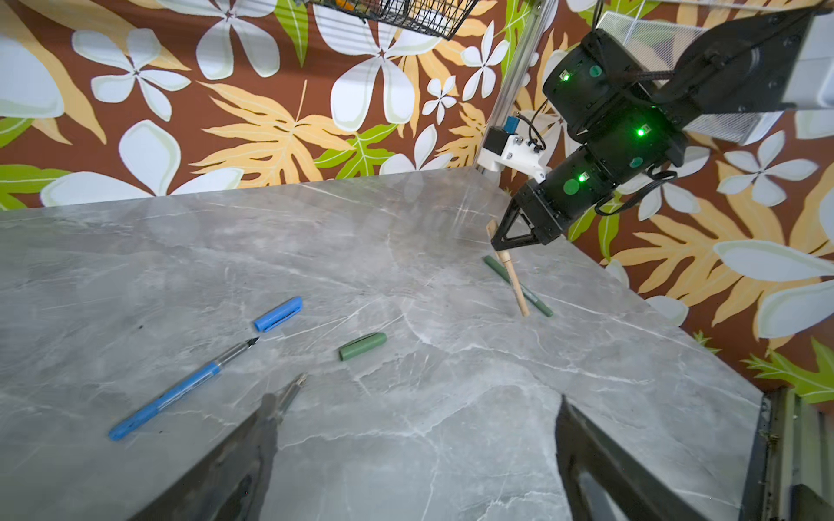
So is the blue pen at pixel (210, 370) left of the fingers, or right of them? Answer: Left.
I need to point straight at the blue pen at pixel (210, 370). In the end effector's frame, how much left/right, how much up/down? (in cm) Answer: Left: 19.5cm, down: 12.7cm.
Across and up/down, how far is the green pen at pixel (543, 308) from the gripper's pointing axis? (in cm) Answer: Right: 20.6cm, down: 19.3cm.
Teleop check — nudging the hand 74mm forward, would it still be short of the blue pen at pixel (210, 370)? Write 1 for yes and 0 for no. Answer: 1
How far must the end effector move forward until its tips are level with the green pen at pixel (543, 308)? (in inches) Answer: 12.7in.
